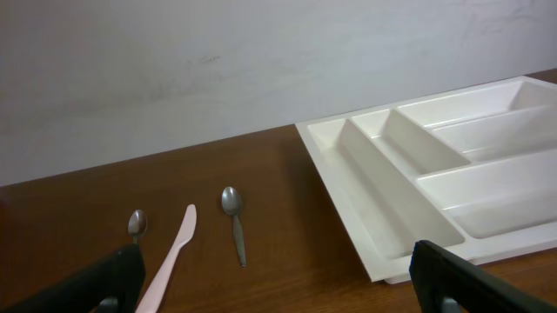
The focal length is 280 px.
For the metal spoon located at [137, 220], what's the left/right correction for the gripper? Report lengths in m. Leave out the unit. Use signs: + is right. -0.201
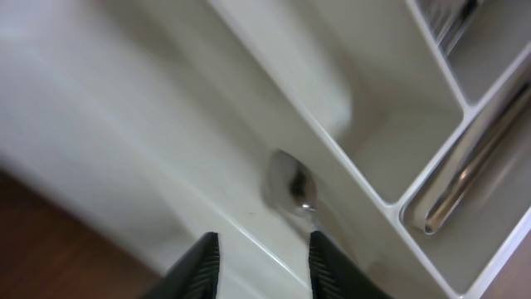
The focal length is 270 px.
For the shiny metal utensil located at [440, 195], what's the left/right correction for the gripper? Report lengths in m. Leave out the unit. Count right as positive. 0.138
